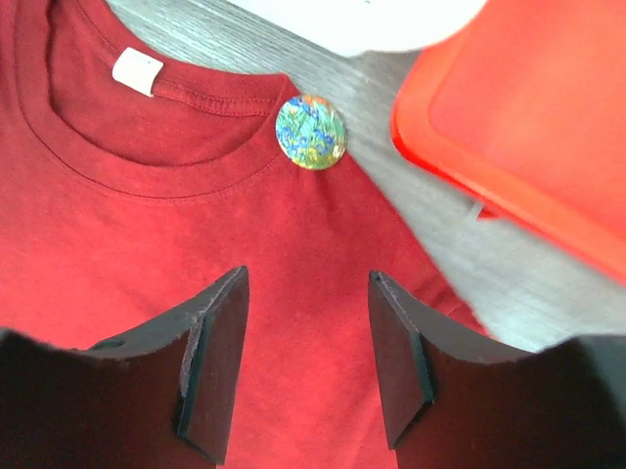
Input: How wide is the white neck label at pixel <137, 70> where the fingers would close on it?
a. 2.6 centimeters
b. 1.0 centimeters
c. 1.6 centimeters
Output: a.
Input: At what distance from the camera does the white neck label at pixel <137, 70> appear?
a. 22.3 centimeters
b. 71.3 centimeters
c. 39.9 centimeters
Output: a.
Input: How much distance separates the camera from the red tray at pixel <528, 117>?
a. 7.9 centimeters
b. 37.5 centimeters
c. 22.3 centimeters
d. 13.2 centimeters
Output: c.
